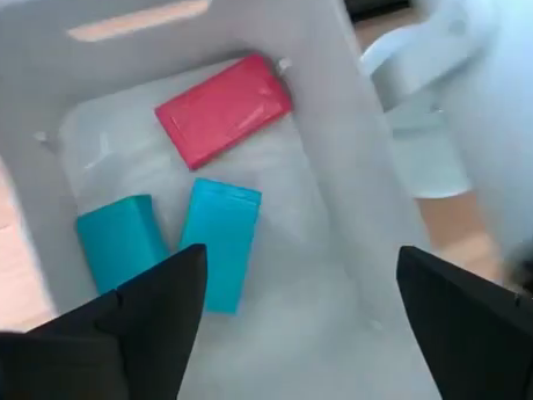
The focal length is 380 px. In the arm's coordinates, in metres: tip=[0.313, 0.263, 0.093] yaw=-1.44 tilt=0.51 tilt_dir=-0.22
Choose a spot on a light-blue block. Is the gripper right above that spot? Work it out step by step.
Light-blue block: pixel (223, 206)
Spot straight below the gripper: (253, 252)
Gap right in the picture ~ -0.017 m
Gap up in the picture ~ 0.021 m
Picture right, in the arm's axes = (cos(yaw), sin(yaw)) = (cos(-1.44), sin(-1.44)) = (0.130, -0.991)
Picture up, in the arm's axes = (-sin(yaw), cos(yaw)) = (0.991, 0.130)
Move = gap right * picture right + gap up * picture up = -0.017 * (0.130, -0.991) + 0.021 * (0.991, 0.130) = (0.019, 0.020) m
New position = tip + move = (0.313, 0.263) + (0.019, 0.020) = (0.332, 0.283) m
Length of the move = sqrt(0.019**2 + 0.020**2) = 0.028 m
Lined up (within 0.02 m)? 0.028 >= 0.02, so no
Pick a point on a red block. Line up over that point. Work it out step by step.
Red block: pixel (228, 106)
Spot straight below the gripper: (253, 252)
Gap right in the picture ~ -0.016 m
Gap up in the picture ~ 0.073 m
Picture right, in the arm's axes = (cos(yaw), sin(yaw)) = (cos(-1.44), sin(-1.44)) = (0.130, -0.991)
Picture up, in the arm's axes = (-sin(yaw), cos(yaw)) = (0.991, 0.130)
Move = gap right * picture right + gap up * picture up = -0.016 * (0.130, -0.991) + 0.073 * (0.991, 0.130) = (0.070, 0.025) m
New position = tip + move = (0.313, 0.263) + (0.070, 0.025) = (0.383, 0.288) m
Length of the move = sqrt(0.070**2 + 0.025**2) = 0.074 m
Lined up before the move (within 0.02 m)? 0.074 >= 0.02, so no
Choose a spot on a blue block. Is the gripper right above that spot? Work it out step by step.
Blue block: pixel (125, 248)
Spot straight below the gripper: (253, 252)
Gap right in the picture ~ -0.062 m
Gap up in the picture ~ 0.002 m
Picture right, in the arm's axes = (cos(yaw), sin(yaw)) = (cos(-1.44), sin(-1.44)) = (0.130, -0.991)
Picture up, in the arm's axes = (-sin(yaw), cos(yaw)) = (0.991, 0.130)
Move = gap right * picture right + gap up * picture up = -0.062 * (0.130, -0.991) + 0.002 * (0.991, 0.130) = (-0.006, 0.062) m
New position = tip + move = (0.313, 0.263) + (-0.006, 0.062) = (0.307, 0.325) m
Length of the move = sqrt((-0.006)**2 + 0.062**2) = 0.062 m
Lined up (within 0.02 m)? 0.062 >= 0.02, so no
